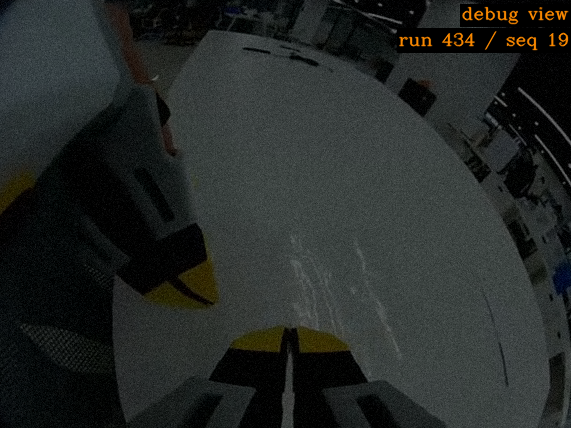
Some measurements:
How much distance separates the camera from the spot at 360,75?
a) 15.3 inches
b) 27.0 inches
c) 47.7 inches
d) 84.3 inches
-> c) 47.7 inches
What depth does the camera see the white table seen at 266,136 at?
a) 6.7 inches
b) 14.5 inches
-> b) 14.5 inches
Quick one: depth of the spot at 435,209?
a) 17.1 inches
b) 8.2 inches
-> a) 17.1 inches
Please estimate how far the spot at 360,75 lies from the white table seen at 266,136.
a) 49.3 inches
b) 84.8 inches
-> a) 49.3 inches
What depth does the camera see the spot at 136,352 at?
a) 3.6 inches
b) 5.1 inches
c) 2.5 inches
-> b) 5.1 inches
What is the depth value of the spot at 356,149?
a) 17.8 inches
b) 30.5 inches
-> a) 17.8 inches
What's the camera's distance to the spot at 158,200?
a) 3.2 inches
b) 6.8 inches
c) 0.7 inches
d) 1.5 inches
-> a) 3.2 inches
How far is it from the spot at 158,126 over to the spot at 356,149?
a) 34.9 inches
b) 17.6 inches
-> b) 17.6 inches
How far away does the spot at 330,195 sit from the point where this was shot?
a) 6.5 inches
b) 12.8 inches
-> b) 12.8 inches
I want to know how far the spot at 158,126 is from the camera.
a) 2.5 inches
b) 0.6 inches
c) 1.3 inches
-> a) 2.5 inches
